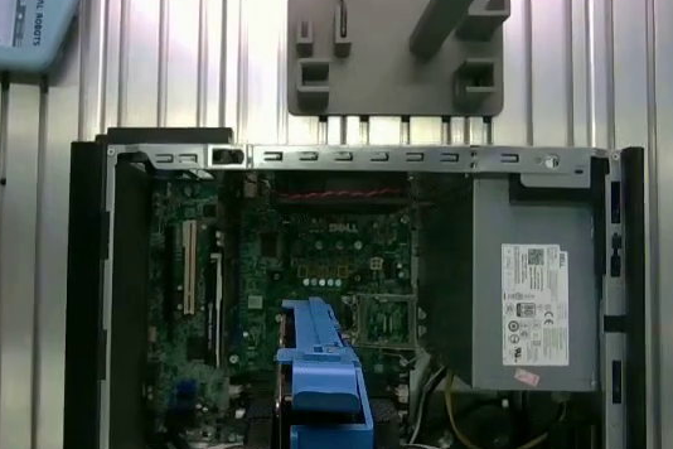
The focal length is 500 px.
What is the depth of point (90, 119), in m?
0.496
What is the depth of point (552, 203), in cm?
32.2
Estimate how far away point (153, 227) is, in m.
0.469
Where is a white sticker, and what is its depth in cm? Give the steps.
Pixel: (533, 268)
Endpoints: (534, 244), (536, 364)
Apparent size = √((536 − 534)² + (364 − 244)²) = 120 px
True size ≈ 7.7 cm
Distance = focal length × true size ÷ apparent size = 500 × 7.7 ÷ 120 = 32.1 cm
